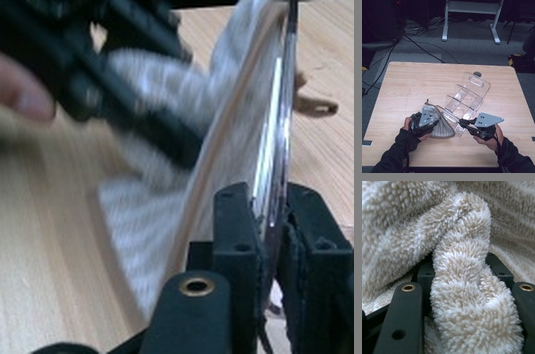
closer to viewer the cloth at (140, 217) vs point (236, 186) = point (236, 186)
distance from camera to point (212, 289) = 6.8 centimeters
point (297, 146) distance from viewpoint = 32.9 centimeters
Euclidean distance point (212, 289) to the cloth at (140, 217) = 18.5 centimeters
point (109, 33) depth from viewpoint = 22.5 centimeters
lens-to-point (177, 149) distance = 20.8 centimeters
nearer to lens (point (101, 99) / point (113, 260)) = point (101, 99)
